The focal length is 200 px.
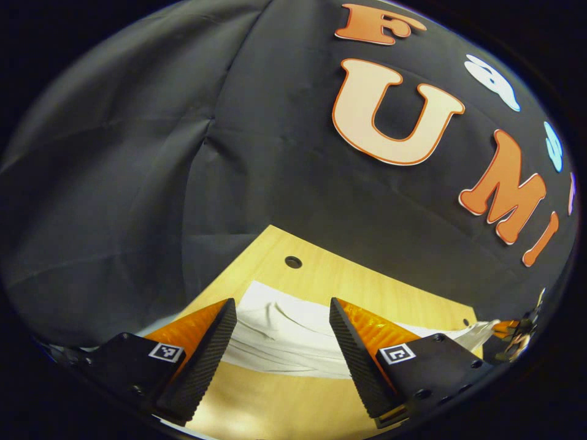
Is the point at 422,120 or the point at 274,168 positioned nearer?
the point at 422,120

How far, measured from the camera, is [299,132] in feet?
1.658

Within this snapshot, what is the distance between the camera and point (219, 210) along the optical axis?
0.597 metres

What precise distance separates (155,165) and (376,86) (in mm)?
605

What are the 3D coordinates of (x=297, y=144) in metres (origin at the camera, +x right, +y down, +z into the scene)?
(0.014, -0.247, 0.527)

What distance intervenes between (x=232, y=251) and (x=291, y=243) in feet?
0.706

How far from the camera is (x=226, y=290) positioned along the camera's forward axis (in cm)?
40.9

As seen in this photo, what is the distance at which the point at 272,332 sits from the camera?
33.0 cm

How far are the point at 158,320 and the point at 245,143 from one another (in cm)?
84.0

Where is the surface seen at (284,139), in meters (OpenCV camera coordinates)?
(-0.024, -0.263, 0.520)

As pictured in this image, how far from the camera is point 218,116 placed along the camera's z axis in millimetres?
433

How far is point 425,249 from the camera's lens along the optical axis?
547 millimetres

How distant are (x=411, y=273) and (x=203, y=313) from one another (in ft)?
2.405

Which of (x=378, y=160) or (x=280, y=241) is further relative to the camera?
(x=280, y=241)

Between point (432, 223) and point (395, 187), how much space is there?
0.179 meters

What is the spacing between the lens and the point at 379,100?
0.367m

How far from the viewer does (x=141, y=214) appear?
42.3 centimetres

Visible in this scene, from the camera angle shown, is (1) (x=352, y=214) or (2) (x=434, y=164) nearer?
(2) (x=434, y=164)

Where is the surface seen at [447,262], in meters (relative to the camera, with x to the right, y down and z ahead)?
(0.563, 0.170, 0.535)

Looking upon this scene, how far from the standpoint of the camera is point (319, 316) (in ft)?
1.339

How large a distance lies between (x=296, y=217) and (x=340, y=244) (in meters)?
0.185
